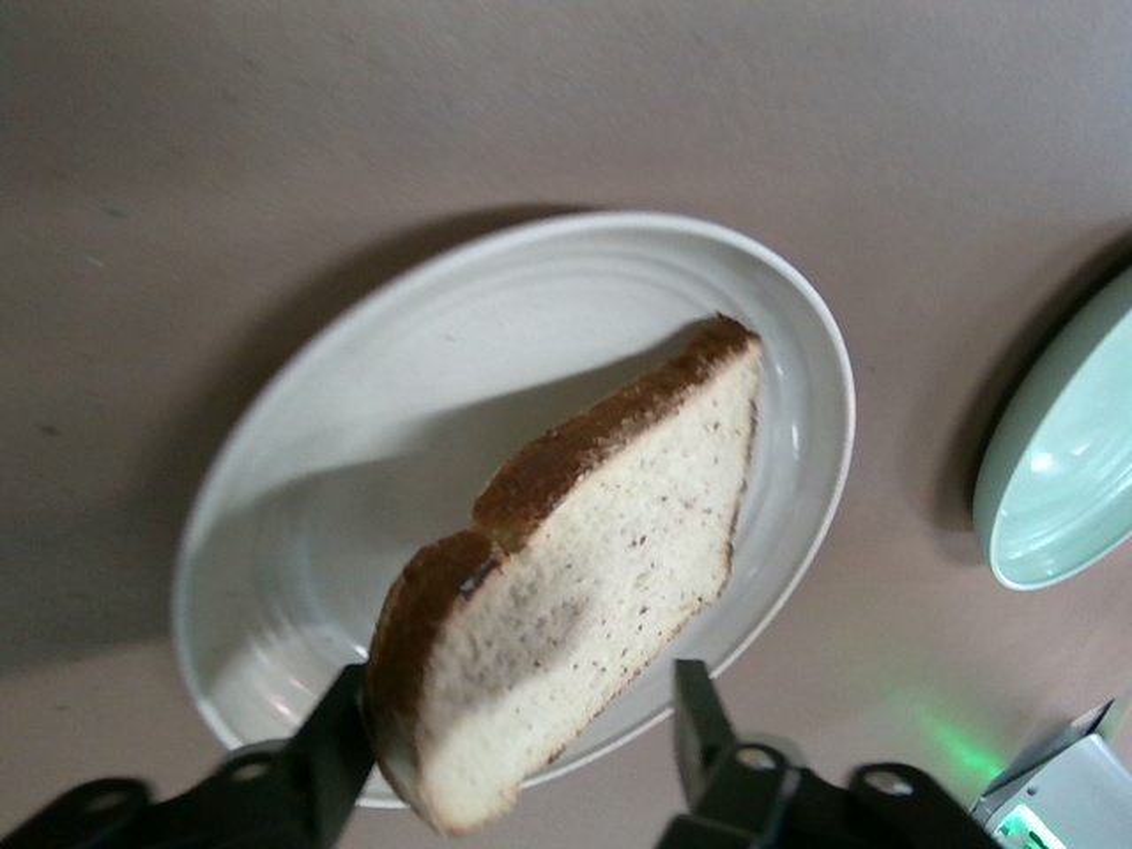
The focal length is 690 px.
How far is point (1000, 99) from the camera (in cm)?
21.5
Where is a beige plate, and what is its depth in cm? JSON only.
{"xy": [354, 460], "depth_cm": 16.7}
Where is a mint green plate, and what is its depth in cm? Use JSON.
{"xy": [1060, 469], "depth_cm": 35.8}
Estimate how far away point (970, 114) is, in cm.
21.2
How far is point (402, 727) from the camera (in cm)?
14.1
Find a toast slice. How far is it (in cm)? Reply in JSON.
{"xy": [586, 568], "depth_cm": 16.8}
